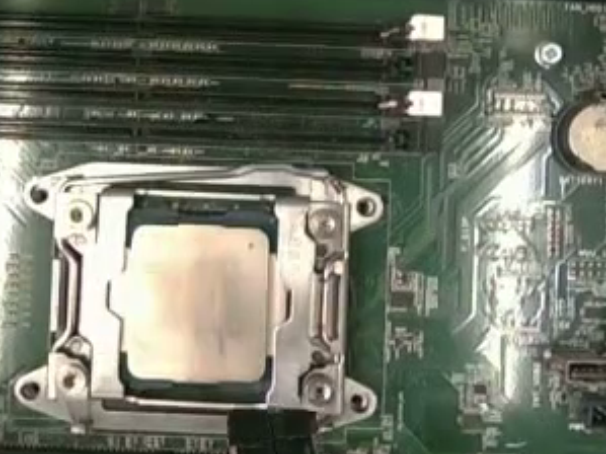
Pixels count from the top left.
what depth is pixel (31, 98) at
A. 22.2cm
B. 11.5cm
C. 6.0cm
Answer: A.
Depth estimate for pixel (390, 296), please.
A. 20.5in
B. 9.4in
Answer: B.
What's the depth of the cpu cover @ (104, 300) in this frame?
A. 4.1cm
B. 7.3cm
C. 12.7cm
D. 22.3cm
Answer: D.
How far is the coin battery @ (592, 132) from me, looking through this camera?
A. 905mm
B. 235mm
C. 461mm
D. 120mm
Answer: B.
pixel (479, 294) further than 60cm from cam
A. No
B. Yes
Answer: A.
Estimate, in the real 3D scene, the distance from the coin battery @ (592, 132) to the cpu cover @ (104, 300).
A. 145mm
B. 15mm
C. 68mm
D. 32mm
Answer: A.
